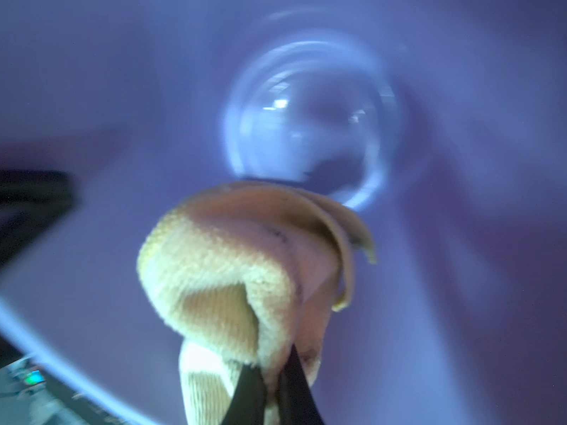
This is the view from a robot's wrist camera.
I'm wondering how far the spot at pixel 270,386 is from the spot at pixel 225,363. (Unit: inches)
0.7in
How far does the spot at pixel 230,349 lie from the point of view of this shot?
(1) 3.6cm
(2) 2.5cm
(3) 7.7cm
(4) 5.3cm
(3) 7.7cm
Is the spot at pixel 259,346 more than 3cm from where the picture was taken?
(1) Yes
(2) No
(1) Yes
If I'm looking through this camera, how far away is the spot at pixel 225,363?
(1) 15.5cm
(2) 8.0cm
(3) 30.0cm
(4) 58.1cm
(2) 8.0cm
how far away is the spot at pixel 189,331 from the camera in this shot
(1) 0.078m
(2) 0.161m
(1) 0.078m
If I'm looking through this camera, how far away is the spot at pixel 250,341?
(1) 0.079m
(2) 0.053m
(1) 0.079m
